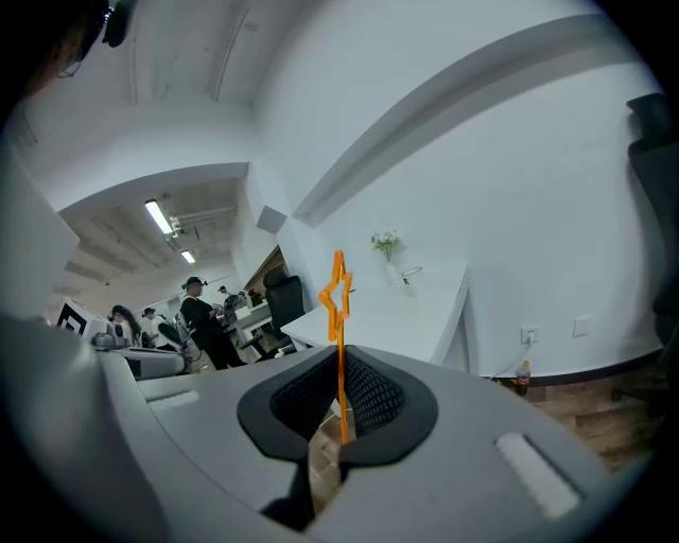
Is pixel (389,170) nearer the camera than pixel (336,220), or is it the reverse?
Pixel (389,170).

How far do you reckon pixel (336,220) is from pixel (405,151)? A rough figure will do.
60 cm.

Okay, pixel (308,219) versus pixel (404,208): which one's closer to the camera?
Pixel (404,208).

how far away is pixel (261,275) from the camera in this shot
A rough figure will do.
295 cm.

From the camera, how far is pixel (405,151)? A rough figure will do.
61 cm.

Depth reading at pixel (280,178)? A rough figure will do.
115 cm.

